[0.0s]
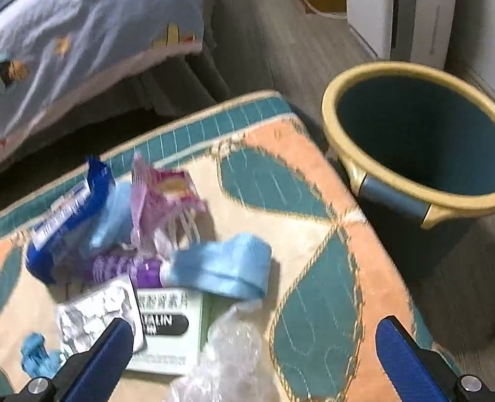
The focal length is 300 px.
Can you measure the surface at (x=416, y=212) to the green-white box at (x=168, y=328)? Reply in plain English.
Around 23.0 centimetres.
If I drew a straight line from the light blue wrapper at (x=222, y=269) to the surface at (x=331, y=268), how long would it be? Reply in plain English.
It comes to 9.1 centimetres.
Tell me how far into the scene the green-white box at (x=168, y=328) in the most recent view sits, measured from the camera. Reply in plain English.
I'd say 21.8 centimetres.
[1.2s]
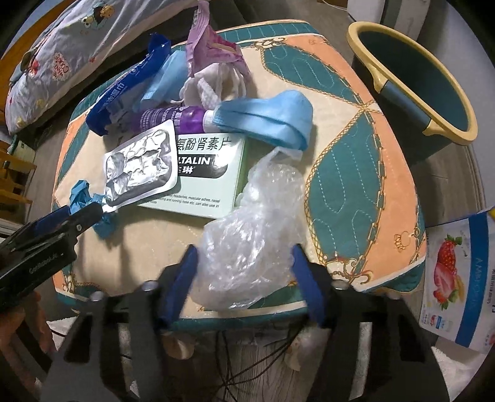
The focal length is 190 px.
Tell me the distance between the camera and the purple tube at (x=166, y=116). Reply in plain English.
It's roughly 15.6 centimetres from the lens.
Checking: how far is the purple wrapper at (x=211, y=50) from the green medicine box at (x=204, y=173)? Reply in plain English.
Roughly 9.8 centimetres.
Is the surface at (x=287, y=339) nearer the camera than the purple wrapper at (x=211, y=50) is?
No
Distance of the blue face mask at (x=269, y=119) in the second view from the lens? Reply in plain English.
Depth: 13.0 centimetres.
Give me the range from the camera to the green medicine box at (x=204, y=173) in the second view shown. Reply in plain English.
I'd estimate 14.3 centimetres.
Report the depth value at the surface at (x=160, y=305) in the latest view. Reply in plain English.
Roughly 6.4 centimetres.
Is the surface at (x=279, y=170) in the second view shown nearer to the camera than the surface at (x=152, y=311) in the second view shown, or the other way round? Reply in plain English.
The nearer one is the surface at (x=152, y=311) in the second view shown.
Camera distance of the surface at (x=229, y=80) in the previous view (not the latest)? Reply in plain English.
Somewhere near 90.6 centimetres.
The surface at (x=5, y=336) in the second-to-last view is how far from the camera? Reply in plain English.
The depth is 25.5 centimetres.
